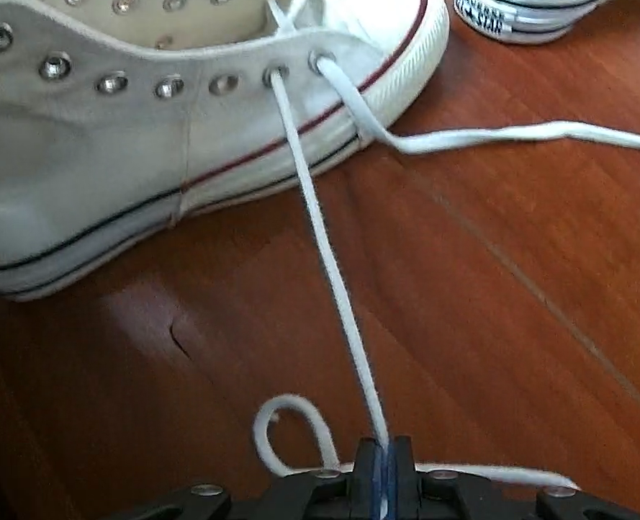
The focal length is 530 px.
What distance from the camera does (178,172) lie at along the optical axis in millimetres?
189

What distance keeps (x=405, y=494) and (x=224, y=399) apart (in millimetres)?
105

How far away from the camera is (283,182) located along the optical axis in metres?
0.216

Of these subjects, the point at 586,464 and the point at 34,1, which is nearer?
the point at 34,1

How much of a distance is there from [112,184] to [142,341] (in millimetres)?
61

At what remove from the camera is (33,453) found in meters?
0.186

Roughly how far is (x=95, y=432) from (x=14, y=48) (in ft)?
0.454

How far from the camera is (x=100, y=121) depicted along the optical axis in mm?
162

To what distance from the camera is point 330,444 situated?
0.179 meters

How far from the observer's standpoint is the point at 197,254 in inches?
8.42

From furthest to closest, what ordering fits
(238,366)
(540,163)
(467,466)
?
(540,163) → (238,366) → (467,466)

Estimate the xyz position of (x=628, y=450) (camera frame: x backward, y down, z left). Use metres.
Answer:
(-0.167, 0.068, -0.112)

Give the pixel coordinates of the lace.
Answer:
(326, 257)

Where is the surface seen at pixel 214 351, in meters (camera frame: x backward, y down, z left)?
(-0.197, 0.033, 0.039)

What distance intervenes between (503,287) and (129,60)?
0.152m

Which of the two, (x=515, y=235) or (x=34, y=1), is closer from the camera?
(x=34, y=1)

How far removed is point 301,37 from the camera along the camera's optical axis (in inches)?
7.35

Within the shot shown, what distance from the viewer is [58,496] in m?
0.179
